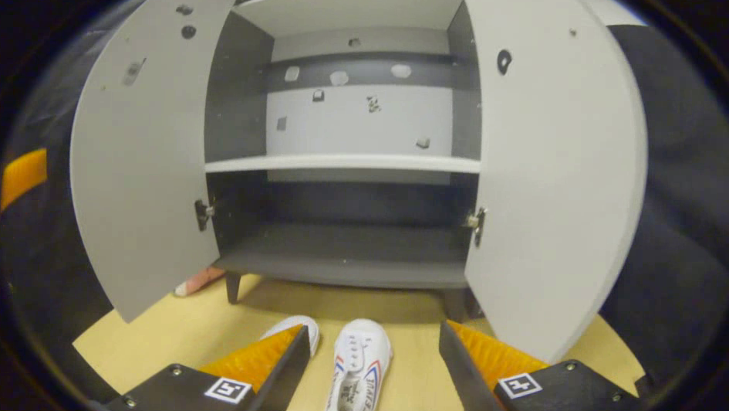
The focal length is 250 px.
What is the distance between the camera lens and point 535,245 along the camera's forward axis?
0.19 m

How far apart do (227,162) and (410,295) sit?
467 millimetres

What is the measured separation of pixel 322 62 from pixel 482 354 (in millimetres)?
756

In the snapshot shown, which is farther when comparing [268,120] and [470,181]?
[268,120]

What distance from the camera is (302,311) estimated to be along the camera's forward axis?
430mm

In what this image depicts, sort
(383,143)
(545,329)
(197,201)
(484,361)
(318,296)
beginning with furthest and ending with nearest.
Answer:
(383,143), (318,296), (197,201), (545,329), (484,361)

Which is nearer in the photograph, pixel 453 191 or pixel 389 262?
pixel 389 262

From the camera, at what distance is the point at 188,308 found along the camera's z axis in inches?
15.64

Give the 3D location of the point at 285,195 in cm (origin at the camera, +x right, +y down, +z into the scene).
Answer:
(-21.3, -3.2, 64.6)

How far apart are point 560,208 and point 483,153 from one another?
19.2cm

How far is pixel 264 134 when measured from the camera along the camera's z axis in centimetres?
65.8

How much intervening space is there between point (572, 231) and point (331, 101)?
0.65 m

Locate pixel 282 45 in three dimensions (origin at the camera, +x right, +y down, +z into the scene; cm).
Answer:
(-24.5, -54.4, 56.3)

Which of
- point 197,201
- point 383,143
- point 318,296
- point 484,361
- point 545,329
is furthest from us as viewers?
point 383,143

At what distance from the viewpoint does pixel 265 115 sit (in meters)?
0.64

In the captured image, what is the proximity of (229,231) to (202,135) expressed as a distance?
0.23m

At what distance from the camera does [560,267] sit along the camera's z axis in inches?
5.84

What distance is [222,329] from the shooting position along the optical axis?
13.83 inches

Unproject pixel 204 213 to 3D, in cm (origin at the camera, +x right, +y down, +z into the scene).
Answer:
(-29.5, 1.1, 38.7)

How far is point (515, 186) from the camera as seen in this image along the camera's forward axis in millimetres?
236

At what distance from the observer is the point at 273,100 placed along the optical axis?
0.63 metres

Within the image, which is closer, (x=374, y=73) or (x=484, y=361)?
(x=484, y=361)

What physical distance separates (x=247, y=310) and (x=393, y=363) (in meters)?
0.31
